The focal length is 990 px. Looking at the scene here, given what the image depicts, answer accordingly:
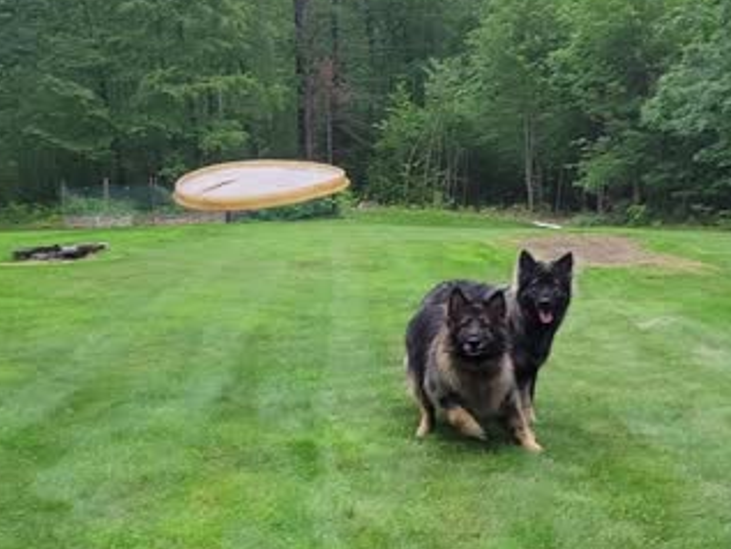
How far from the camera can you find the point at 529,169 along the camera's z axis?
3283 centimetres

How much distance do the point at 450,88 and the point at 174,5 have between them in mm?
10309

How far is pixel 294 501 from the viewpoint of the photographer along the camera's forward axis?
4.44 meters

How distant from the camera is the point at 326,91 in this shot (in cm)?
3710

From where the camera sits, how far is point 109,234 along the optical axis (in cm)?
2029

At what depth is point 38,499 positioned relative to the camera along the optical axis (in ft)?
14.6

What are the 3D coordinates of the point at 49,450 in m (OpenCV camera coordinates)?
(-1.67, 0.93, 5.18)

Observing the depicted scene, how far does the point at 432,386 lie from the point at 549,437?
2.43 feet

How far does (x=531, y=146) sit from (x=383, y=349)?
85.4 ft

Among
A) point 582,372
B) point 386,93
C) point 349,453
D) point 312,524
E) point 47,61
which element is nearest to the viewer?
point 312,524

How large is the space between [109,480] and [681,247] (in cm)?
1252

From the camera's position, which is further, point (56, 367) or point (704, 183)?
point (704, 183)

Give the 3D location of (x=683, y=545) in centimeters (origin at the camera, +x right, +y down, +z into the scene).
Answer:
(130, 111, 398)

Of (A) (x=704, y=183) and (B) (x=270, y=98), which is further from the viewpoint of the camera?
(B) (x=270, y=98)

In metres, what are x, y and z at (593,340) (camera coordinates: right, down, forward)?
(1.95, 0.56, 8.39)

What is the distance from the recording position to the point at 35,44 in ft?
111

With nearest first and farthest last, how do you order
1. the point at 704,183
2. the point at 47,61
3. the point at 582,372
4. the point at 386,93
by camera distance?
the point at 582,372 → the point at 704,183 → the point at 47,61 → the point at 386,93

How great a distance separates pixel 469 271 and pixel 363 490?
27.4 feet

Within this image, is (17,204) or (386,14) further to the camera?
(386,14)

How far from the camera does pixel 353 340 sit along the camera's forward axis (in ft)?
26.9

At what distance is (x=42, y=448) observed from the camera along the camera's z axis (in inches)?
206

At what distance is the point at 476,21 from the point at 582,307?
3411 centimetres

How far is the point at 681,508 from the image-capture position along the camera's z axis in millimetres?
4392
